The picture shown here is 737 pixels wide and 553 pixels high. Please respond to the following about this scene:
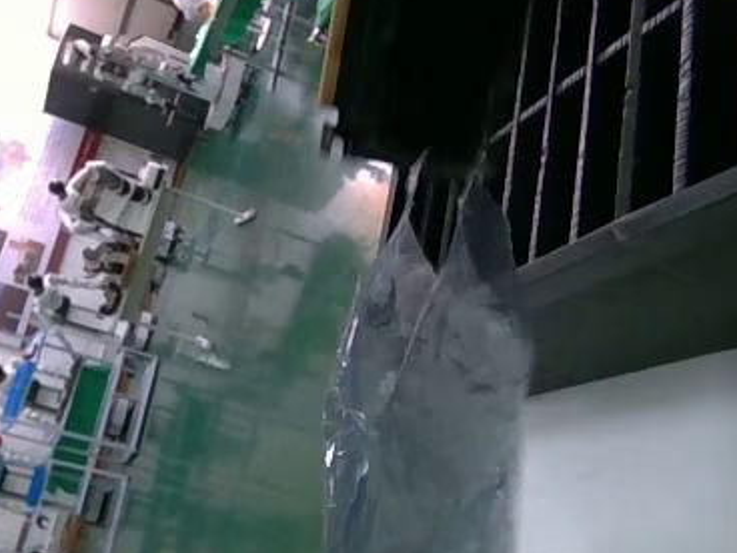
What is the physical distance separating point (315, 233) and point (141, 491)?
2701 mm

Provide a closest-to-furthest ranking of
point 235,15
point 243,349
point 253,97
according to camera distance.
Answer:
point 243,349 → point 235,15 → point 253,97

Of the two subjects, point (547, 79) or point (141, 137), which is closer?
point (547, 79)

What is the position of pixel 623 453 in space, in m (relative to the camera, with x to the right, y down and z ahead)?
(0.177, 0.124, 0.555)

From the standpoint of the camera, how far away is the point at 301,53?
541.6 centimetres

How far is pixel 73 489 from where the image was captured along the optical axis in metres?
5.913

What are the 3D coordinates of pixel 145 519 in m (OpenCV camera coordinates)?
(-1.496, 1.630, 5.061)

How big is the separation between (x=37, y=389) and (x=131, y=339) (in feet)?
2.818

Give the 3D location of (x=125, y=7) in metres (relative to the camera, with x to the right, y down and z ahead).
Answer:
(-2.289, -2.524, 7.376)

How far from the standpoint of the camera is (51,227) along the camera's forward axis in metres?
7.069

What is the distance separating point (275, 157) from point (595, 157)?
15.580ft

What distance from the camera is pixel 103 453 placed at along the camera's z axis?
5989mm

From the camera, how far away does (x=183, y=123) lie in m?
6.971

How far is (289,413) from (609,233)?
10.183 ft

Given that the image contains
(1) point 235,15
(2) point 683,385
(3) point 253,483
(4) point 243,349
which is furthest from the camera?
(1) point 235,15

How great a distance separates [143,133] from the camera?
716.4 centimetres

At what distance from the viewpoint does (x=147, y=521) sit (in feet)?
16.541

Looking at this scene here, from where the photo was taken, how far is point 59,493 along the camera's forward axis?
5.886 metres

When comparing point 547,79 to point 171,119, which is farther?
point 171,119

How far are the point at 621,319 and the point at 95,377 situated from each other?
20.016 feet

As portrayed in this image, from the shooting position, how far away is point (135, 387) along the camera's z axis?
20.518ft

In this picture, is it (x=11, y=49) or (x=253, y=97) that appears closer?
(x=253, y=97)

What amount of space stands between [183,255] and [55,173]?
5.242 ft
